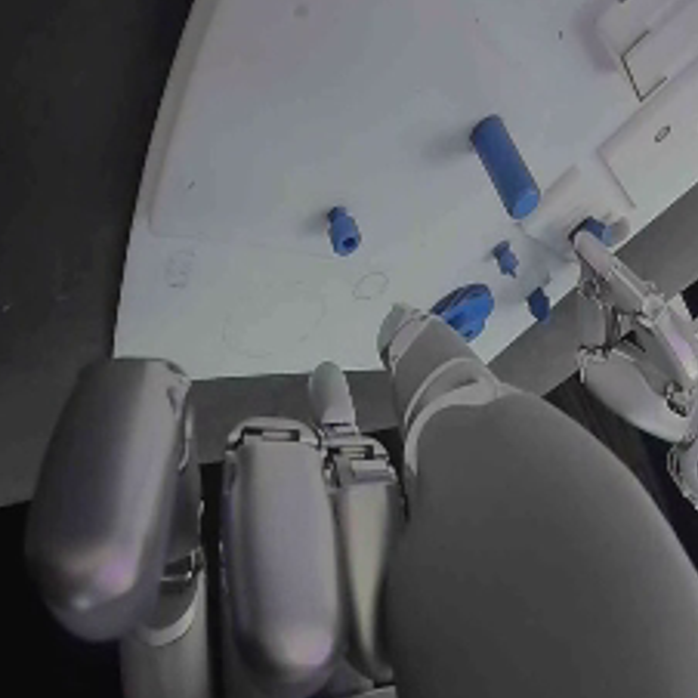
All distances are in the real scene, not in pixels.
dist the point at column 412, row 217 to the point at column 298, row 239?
~5.8 cm
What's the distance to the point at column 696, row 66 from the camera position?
~17.1 cm
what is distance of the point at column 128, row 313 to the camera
~19.6 cm
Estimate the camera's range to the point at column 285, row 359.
~29.0 cm
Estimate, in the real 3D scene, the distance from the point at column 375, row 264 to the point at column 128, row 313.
~13.6 cm
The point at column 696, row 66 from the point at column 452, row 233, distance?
~17.5 cm
